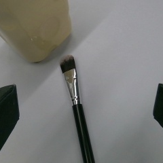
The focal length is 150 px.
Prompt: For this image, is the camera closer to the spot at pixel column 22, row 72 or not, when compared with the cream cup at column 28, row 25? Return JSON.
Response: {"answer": false}

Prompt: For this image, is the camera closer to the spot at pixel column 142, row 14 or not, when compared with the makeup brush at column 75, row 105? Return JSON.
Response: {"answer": false}

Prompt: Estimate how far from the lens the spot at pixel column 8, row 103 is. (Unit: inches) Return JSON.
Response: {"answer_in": 3.1}

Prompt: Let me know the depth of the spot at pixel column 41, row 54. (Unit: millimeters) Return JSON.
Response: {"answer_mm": 188}

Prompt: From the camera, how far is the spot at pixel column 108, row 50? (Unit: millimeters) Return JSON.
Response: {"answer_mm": 203}

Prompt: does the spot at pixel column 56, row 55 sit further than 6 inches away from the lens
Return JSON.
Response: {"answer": true}

